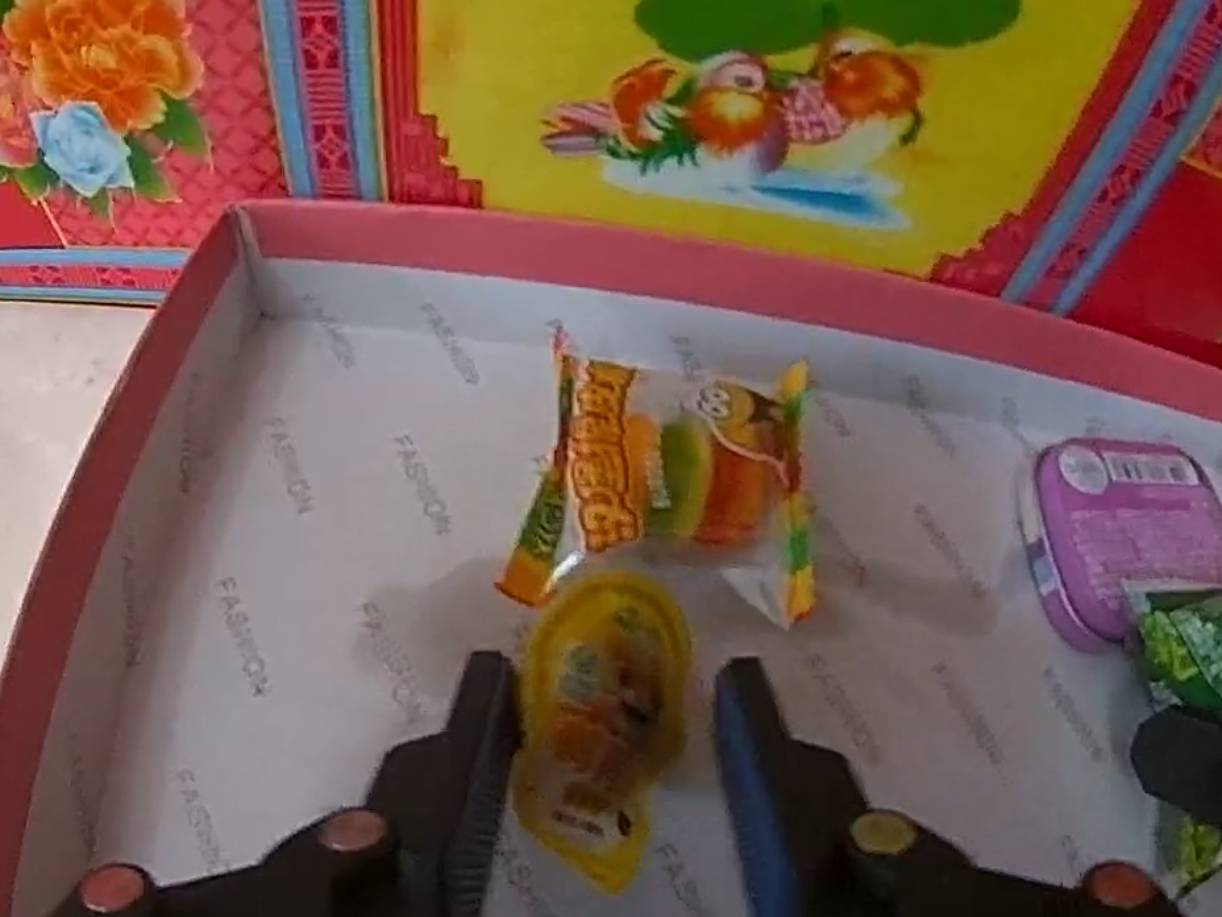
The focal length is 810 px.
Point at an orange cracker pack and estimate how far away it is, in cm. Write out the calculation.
Location: (666, 465)
Edges: (546, 470), (802, 490)
Span in the image = sqrt((802 - 546)^2 + (490 - 470)^2) = 257 px
Physical span: about 4.4 cm
Distance = focal length * physical span / span in the image = 810 * 4.4 / 257 = 13.9 cm
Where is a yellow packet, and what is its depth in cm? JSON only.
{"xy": [609, 655], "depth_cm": 11.1}
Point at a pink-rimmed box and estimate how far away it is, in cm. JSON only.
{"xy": [264, 596], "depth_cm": 13.2}
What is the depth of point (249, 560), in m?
0.14
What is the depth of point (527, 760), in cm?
10.5
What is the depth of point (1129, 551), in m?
0.14
